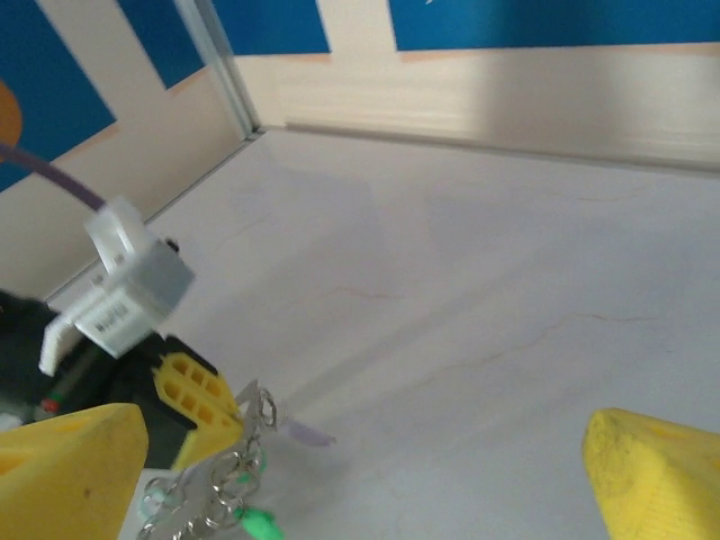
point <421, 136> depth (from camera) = 72.1 cm
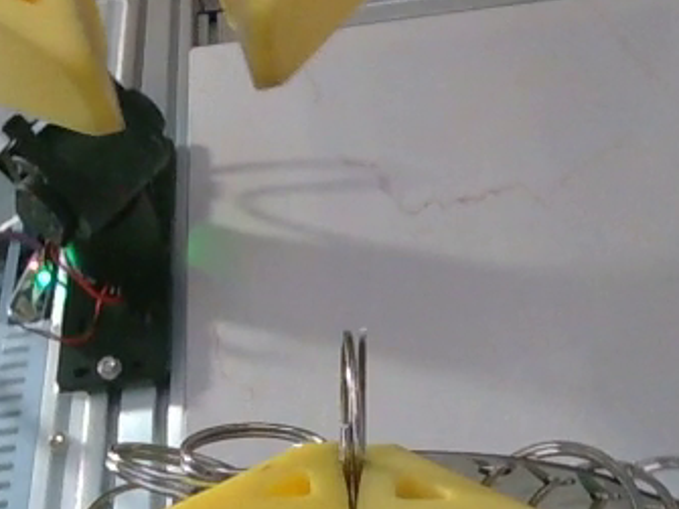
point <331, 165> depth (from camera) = 57.9 cm
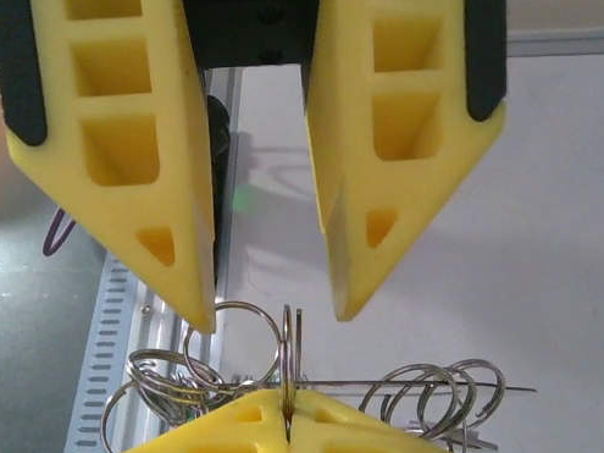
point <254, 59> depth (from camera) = 12.9 cm
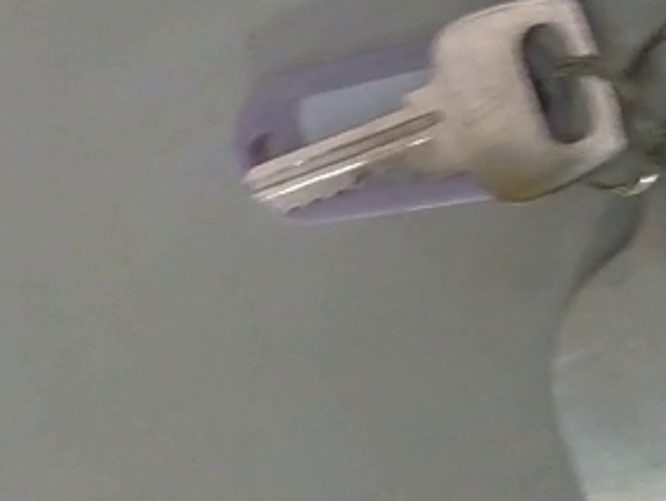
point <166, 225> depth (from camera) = 14.9 cm
